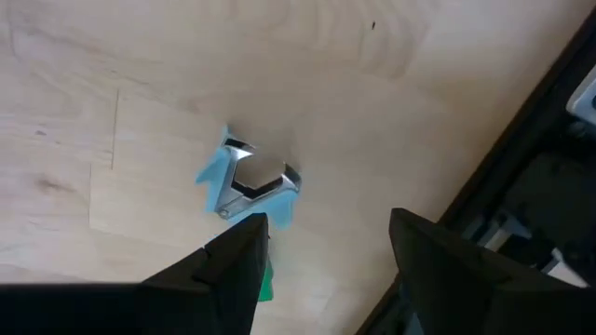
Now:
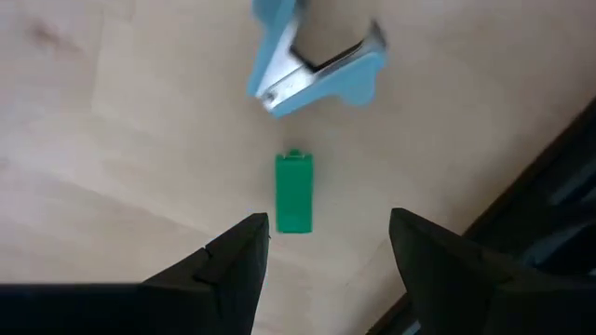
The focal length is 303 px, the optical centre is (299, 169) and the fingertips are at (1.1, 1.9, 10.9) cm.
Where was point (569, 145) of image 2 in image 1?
[455, 219]
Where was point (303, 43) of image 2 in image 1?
[241, 179]
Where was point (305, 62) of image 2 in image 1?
[244, 193]
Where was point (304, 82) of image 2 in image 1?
[247, 204]
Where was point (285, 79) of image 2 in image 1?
[233, 202]
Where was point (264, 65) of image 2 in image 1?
[217, 193]
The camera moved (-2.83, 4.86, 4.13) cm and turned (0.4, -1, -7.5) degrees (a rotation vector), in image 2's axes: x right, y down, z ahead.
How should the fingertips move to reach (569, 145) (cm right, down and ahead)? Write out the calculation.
Match in image 1: (455, 219)
Lens distortion: small
With the camera's turn undone = (455, 219) rotated by (-0.4, 1, 7.5) degrees = (454, 242)
Shift in x = 454 - 569 = -115 px
Pixels from centre = 454 - 299 = 155 px
Depth = (focal length * move right - pixels from centre * move ahead) / shift = (303 * (-2.83) - 155 * 4.13) / (-115) = (-857.49 - 640.15) / (-115) = -1497.64 / (-115) = 13.0 cm
Right of the camera ~ 11.8 cm
Down from the camera ~ -1.1 cm
Offset = (right, down, depth) - fingertips = (11.8, -1.1, 13.0) - (1.1, 1.9, 10.9) = (10.7, -3.0, 2.1) cm
Is that point where the fingertips would close? no
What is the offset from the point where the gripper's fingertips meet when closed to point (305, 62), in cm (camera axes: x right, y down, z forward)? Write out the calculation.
Match in image 1: (244, 193)
Lens distortion: small
With the camera's turn undone = (244, 193) rotated by (-0.4, 1, 7.5) degrees = (247, 188)
Shift in y = 188 - 62 = 126 px
Pixels from centre = 188 - 169 = 19 px
Depth = (focal length * move down - pixels from centre * move ahead) / shift = (303 * 4.86 - 19 * 4.13) / 126 = (1472.58 - 78.47) / 126 = 1394.11 / 126 = 11.1 cm
Right of the camera = (x - centre x) * depth / focal length = (305 - 299) * 11.1 / 303 = 0.2 cm
Down from the camera = (y - centre y) * depth / focal length = (62 - 169) * 11.1 / 303 = -3.9 cm
Offset = (right, down, depth) - fingertips = (0.2, -3.9, 11.1) - (1.1, 1.9, 10.9) = (-0.9, -5.8, 0.2) cm
Is that point where the fingertips would close? no
